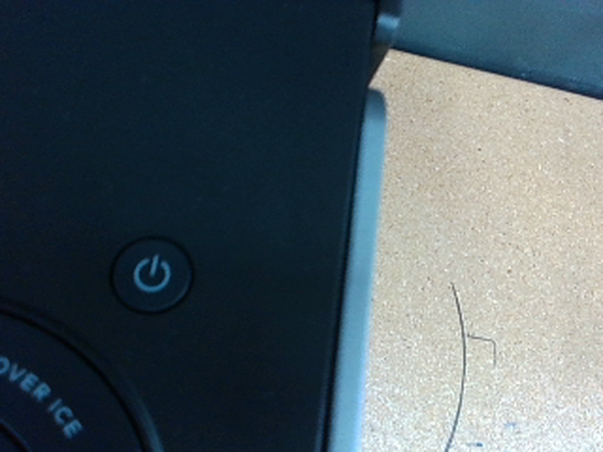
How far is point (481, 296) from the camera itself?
440 mm

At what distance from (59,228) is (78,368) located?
0.022 m

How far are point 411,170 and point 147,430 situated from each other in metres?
0.399

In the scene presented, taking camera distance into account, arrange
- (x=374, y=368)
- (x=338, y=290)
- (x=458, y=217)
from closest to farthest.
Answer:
(x=338, y=290) → (x=374, y=368) → (x=458, y=217)

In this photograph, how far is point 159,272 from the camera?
0.091 m

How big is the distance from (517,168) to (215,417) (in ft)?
1.458

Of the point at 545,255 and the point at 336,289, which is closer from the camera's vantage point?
the point at 336,289

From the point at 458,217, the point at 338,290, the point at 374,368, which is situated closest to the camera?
the point at 338,290

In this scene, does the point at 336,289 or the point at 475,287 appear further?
the point at 475,287

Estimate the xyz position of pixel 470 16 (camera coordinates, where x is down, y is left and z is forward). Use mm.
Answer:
(-170, -129, 472)

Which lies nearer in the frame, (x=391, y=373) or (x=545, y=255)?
(x=391, y=373)

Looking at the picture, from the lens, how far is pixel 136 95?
0.100 m

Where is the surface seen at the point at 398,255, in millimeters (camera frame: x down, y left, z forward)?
(23, -66, 436)

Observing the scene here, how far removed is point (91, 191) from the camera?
93 mm

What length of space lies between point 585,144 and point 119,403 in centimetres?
50.8

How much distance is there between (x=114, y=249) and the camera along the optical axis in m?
0.091

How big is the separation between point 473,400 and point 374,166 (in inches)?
13.87

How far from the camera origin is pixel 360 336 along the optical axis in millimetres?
95

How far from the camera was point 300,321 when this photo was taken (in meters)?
0.094

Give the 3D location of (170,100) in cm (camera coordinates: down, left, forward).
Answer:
(-2.2, 2.5, 10.1)

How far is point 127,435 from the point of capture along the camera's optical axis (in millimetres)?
81

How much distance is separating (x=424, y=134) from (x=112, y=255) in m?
0.411

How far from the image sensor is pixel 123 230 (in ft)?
0.302
